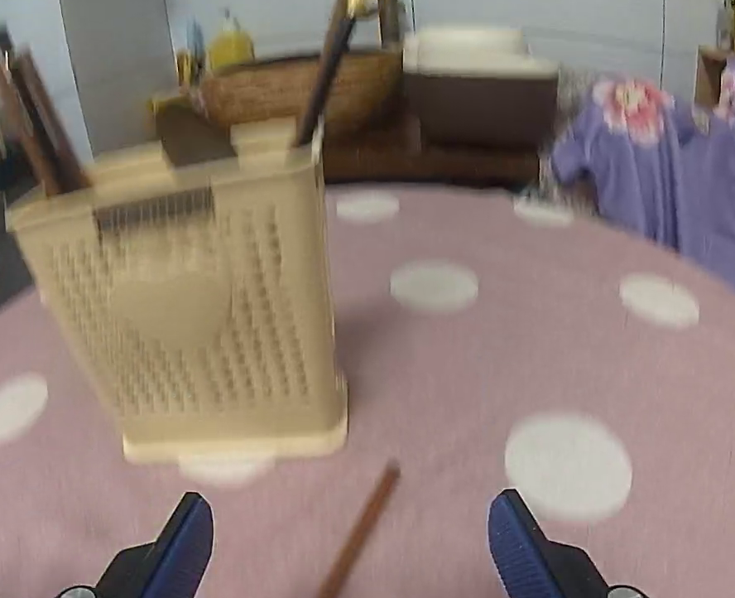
Can you tell how far pixel (538, 506) is from the camera, in centimeters? Leave out the unit. -> 21.9
In three-dimensional space, how far apart are pixel (453, 63) and pixel (41, 343), in centimeters? Leave out the unit. -> 60.1
depth of pixel (141, 275)
I need it in centimeters. Leave out the unit. -> 20.1
At what distance from the camera does pixel (41, 343) appear, in centimeters? Leave out the unit. -> 38.5
I'd like to know the distance between pixel (84, 451) and pixel (141, 275). I need it in centimeters. Leave out the unit. -> 14.8
Measure how much further back pixel (453, 63) is relative to pixel (84, 451). I need it in centimeters. Leave out the unit. -> 37.4
how far away is pixel (583, 360) from the camera in this shot
I need it in centimeters. Leave out the unit. -> 31.0
